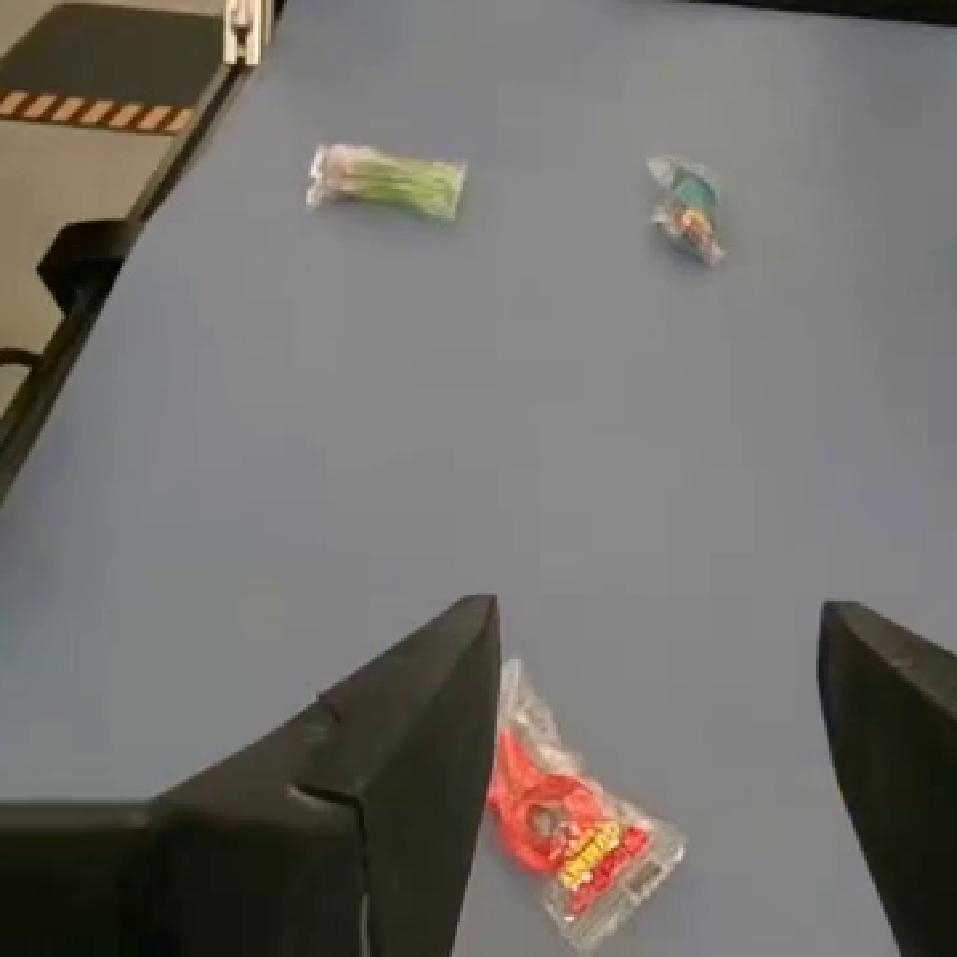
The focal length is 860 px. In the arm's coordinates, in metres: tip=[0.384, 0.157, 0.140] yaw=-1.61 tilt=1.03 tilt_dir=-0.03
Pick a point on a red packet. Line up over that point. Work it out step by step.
Red packet: at (578, 836)
Where the gripper would land: (640, 892)
Error right in the picture ≈ -0.016 m
Error up in the picture ≈ 0.013 m
Picture right, in the arm's axes = (cos(yaw), sin(yaw)) = (cos(-1.61), sin(-1.61)) = (-0.039, -0.999)
Picture up, in the arm's axes = (-sin(yaw), cos(yaw)) = (0.999, -0.039)
Move = error right × picture right + error up × picture up = -0.016 × (-0.039, -0.999) + 0.013 × (0.999, -0.039) = (0.014, 0.015) m
Target = tip + move = (0.384, 0.157) + (0.014, 0.015) = (0.398, 0.172) m
Distance to move = √(0.014² + 0.015²) = 0.021 m
Already lined up (within 0.02 m)? 0.021 ≥ 0.02, so no
